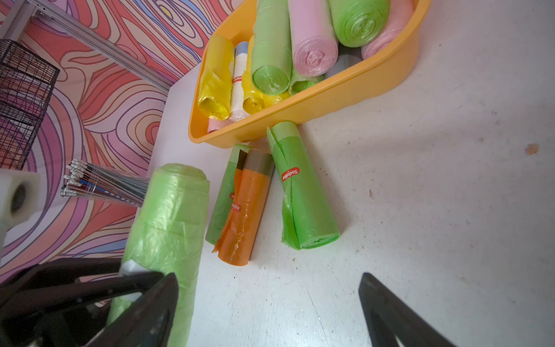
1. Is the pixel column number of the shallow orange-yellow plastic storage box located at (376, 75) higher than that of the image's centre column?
Yes.
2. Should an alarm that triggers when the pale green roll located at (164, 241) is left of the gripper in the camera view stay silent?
No.
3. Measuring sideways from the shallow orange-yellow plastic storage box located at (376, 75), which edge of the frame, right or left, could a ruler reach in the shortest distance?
Right.
